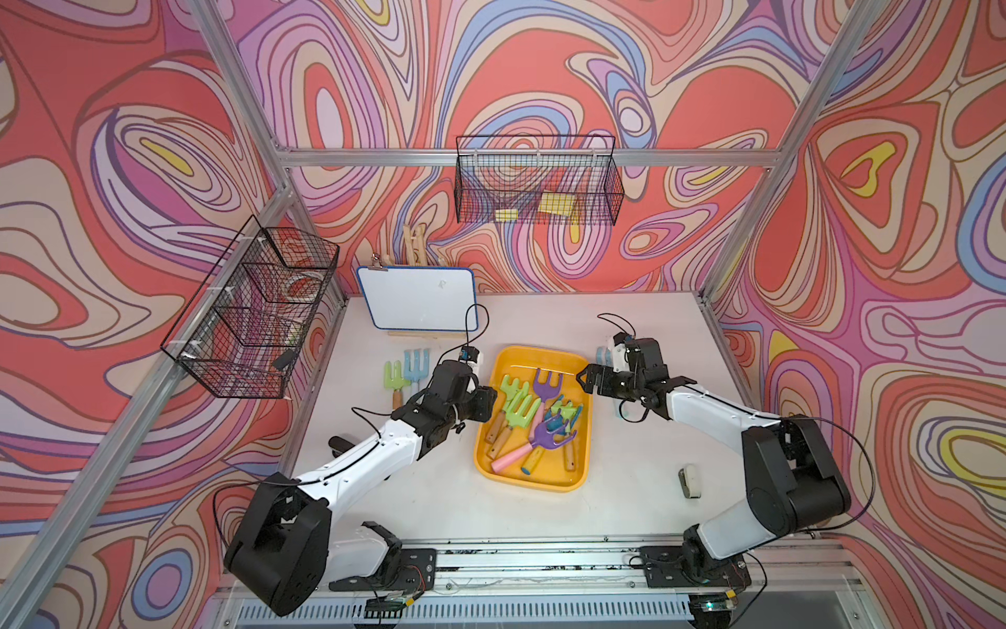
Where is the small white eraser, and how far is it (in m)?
(690, 478), 0.827 m
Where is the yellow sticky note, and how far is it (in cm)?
(557, 203), 91.2 cm
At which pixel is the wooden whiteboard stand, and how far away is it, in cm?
(391, 333), 109.6 cm
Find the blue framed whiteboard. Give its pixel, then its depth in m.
(439, 291), 0.985 m
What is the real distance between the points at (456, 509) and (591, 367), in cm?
44.4
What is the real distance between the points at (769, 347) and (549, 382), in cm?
56.7
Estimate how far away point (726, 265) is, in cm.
115.8
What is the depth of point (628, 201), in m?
1.024
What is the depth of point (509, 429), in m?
0.921
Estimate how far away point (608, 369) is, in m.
0.836
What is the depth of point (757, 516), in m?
0.489
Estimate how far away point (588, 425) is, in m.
0.873
